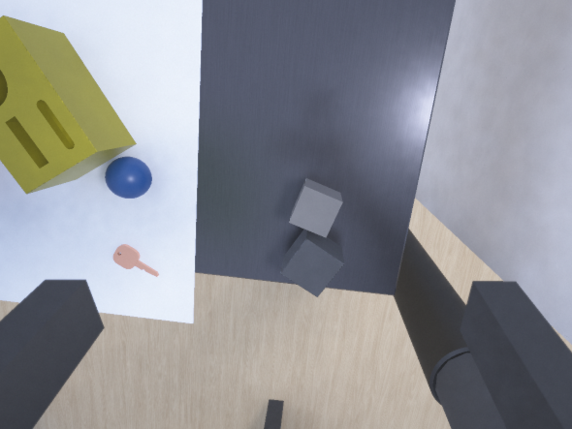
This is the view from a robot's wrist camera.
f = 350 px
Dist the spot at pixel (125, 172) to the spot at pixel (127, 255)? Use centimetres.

10

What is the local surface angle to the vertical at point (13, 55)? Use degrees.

90

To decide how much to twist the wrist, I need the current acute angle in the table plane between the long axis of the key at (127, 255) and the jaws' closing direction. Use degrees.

36

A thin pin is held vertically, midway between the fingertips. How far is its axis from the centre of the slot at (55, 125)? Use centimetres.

20

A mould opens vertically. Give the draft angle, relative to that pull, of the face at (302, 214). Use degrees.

90

